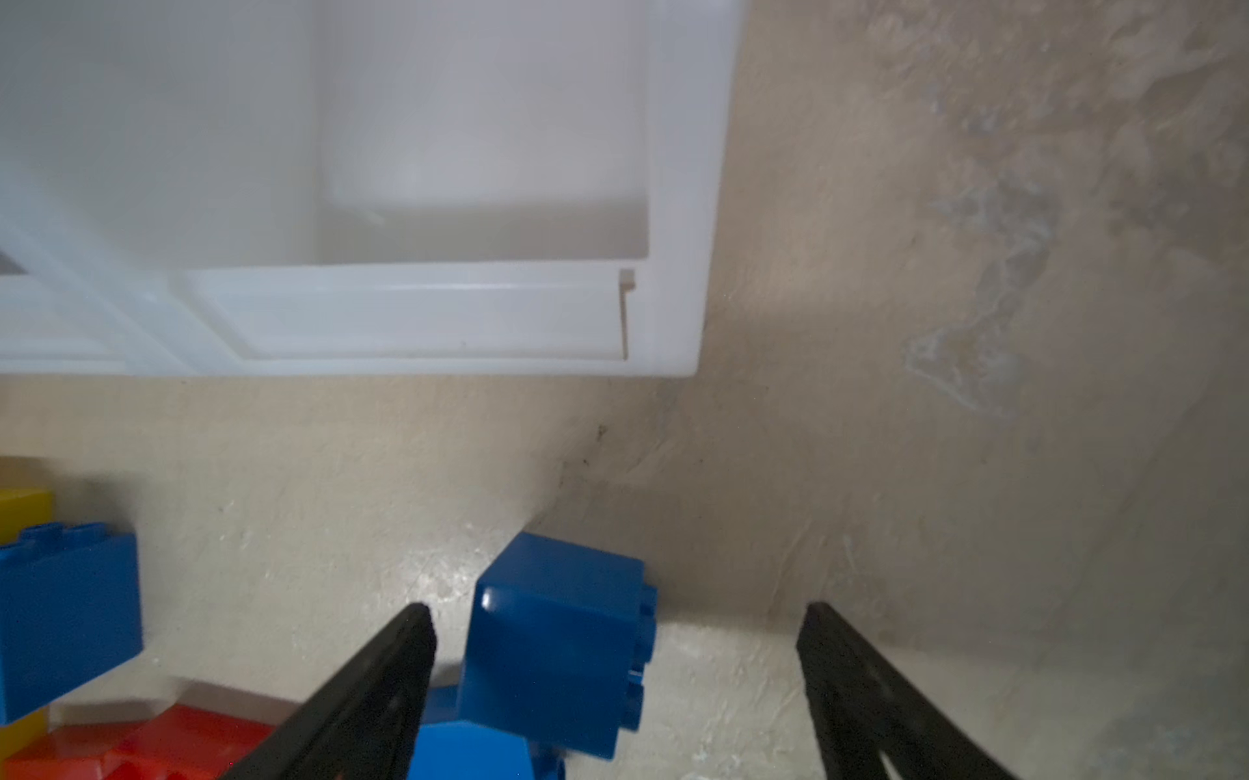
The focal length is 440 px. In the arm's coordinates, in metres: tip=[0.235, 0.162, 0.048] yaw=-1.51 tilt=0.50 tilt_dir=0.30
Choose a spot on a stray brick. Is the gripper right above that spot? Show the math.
Stray brick: at (561, 642)
Spot straight below the gripper: (616, 617)
Error right in the picture ≈ -0.012 m
Error up in the picture ≈ -0.005 m
Picture right, in the arm's axes = (cos(yaw), sin(yaw)) = (cos(-1.51), sin(-1.51)) = (0.061, -0.998)
Picture up, in the arm's axes = (-sin(yaw), cos(yaw)) = (0.998, 0.061)
Move = error right · picture right + error up · picture up = -0.012 · (0.061, -0.998) + (-0.005) · (0.998, 0.061) = (-0.006, 0.012) m
Goal = tip + move = (0.235, 0.162) + (-0.006, 0.012) = (0.229, 0.174) m
Distance to move = √((-0.006)² + 0.012²) = 0.013 m
Lined up (within 0.02 m)? 0.013 < 0.02, so yes
